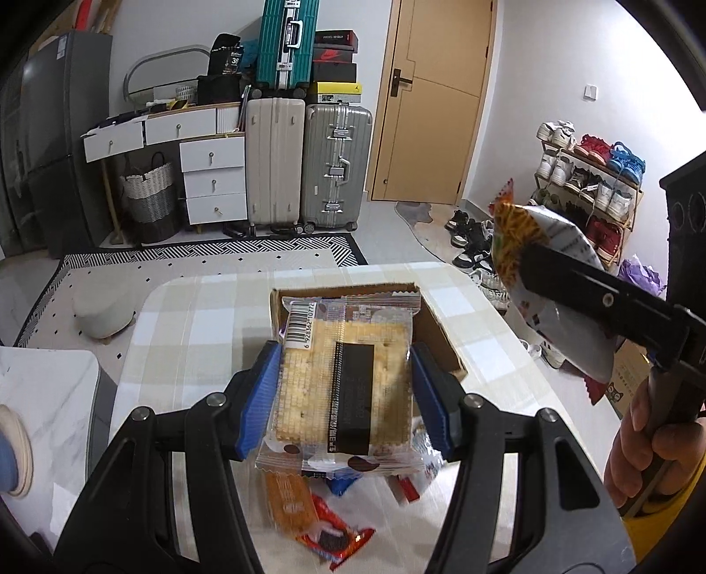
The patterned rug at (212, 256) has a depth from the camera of one hundred fifty centimetres.
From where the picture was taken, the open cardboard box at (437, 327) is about thirty-five centimetres away.
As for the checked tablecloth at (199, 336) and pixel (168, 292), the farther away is pixel (168, 292).
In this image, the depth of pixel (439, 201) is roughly two hundred sixty-five centimetres.
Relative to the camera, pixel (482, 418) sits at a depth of seven centimetres.
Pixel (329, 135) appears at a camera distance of one hundred forty-six centimetres.
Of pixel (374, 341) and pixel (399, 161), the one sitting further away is pixel (399, 161).
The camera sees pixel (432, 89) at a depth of one hundred eighty-three centimetres.
